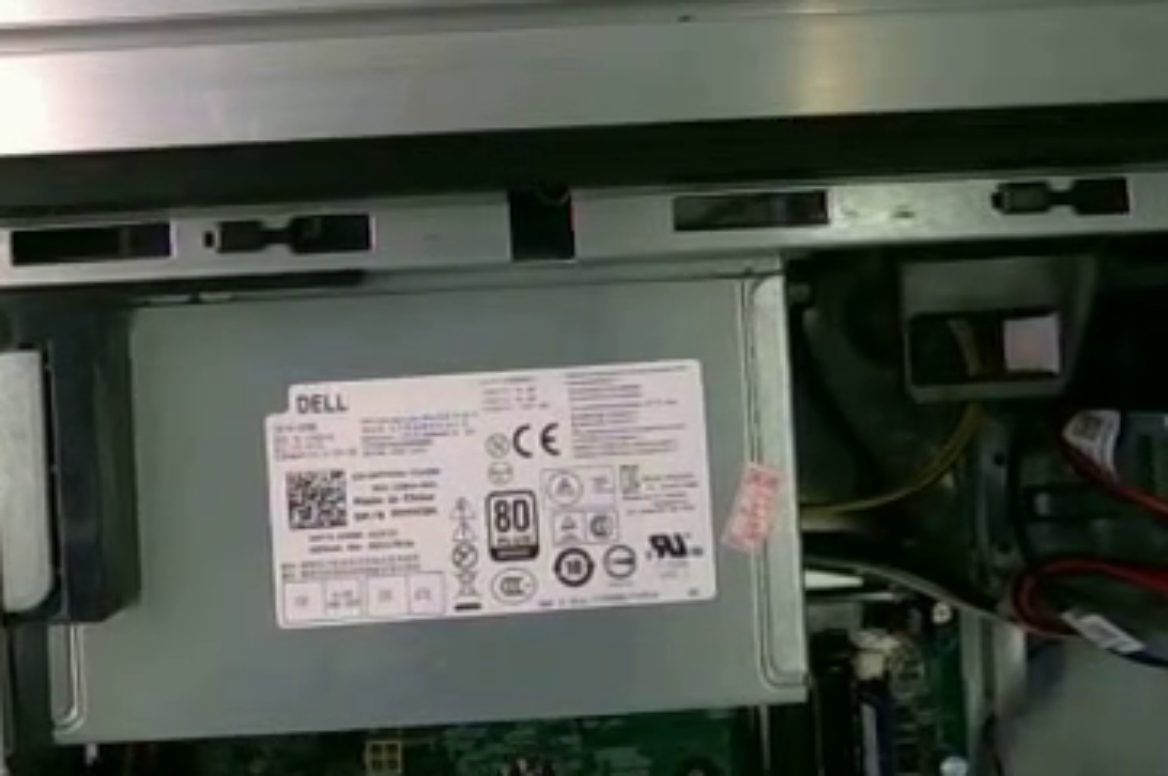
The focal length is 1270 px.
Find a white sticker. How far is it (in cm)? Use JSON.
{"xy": [505, 492], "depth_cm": 22.3}
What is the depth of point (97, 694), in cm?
22.0
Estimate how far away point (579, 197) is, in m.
0.214
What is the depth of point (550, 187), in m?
0.213
